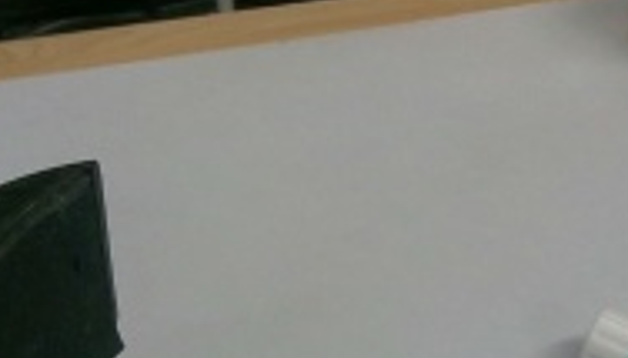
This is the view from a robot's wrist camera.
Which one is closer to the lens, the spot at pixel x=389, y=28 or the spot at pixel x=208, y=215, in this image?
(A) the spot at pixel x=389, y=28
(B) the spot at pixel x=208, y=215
(B)
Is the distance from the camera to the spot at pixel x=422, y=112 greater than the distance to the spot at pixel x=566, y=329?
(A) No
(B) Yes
(B)
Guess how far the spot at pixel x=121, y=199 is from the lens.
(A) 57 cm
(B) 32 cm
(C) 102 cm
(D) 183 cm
(B)
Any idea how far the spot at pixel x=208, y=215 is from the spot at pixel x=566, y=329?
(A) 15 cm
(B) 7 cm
(A)
